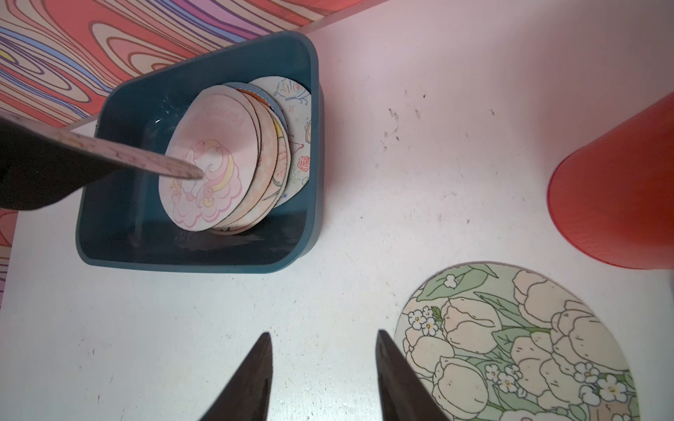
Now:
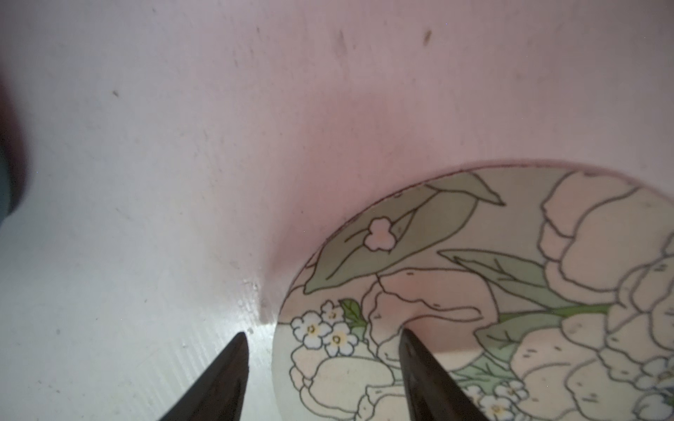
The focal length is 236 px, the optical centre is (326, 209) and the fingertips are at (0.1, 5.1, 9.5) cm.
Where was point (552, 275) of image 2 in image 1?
[522, 310]
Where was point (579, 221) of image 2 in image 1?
[528, 289]
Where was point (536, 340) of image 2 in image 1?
[521, 342]
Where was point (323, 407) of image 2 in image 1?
[417, 366]
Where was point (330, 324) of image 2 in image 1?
[425, 318]
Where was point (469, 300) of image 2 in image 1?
[488, 316]
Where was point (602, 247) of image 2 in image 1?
[539, 301]
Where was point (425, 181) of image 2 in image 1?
[468, 264]
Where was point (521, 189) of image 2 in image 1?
[503, 273]
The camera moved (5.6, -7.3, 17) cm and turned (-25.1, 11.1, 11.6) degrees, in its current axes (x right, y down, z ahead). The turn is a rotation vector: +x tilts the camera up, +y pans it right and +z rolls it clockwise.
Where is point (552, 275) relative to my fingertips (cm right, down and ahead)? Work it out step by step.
In image 1: (522, 310)
Lens distortion: small, but non-square pixels can throw off triangulation
Depth: about 8.3 cm
Right of the camera = (x - centre x) * depth / focal length = (552 - 326) * 8.3 / 236 = 7.9 cm
Down from the camera = (y - centre y) * depth / focal length = (275 - 209) * 8.3 / 236 = 2.3 cm
Offset = (right, down, depth) - fingertips = (7.9, 2.3, 8.3) - (0.1, 5.1, 9.5) = (7.8, -2.8, -1.2) cm
If I closed now, would that point be between the fingertips? no
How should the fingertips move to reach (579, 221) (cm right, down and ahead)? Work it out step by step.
In image 1: (528, 289)
Lens distortion: small
Corrected for the turn = (528, 289) rotated by (25.1, -11.1, -11.6) degrees = (458, 148)
Shift in x = 458 - 579 = -121 px
Pixels from centre = 458 - 326 = 132 px
Depth = (focal length * move right - pixels from centre * move ahead) / shift = (236 * 5.6 - 132 * 17) / (-121) = (1321.6 - 2244) / (-121) = -922.4 / (-121) = 7.6 cm
Right of the camera = (x - centre x) * depth / focal length = (579 - 326) * 7.6 / 236 = 8.1 cm
Down from the camera = (y - centre y) * depth / focal length = (221 - 209) * 7.6 / 236 = 0.4 cm
Offset = (right, down, depth) - fingertips = (8.1, 0.4, 7.6) - (0.1, 5.1, 9.5) = (8.0, -4.7, -1.9) cm
If I closed now, would that point be between the fingertips? no
